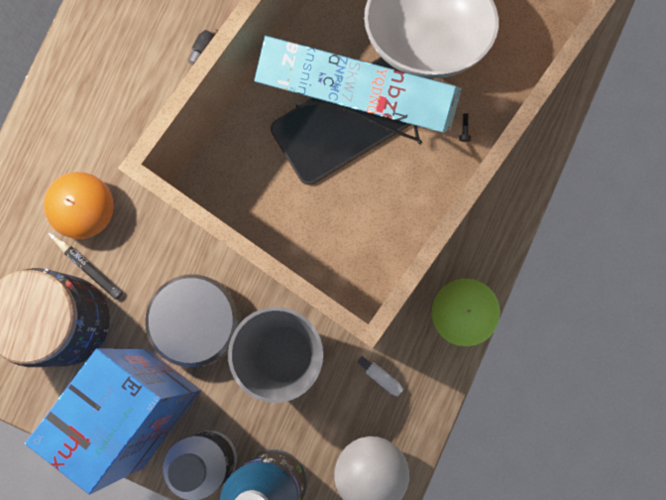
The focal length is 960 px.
* **the bottle at (x=199, y=464) depth estimate:** 78.5 centimeters.
* **depth at point (x=468, y=153):** 90.8 centimeters.
* **farther target (the box at (x=112, y=417), point (x=253, y=140)):** Point (x=253, y=140).
* **camera depth of point (x=126, y=253):** 91.6 centimeters.
* **camera range to the cup at (x=276, y=354):** 89.5 centimeters.
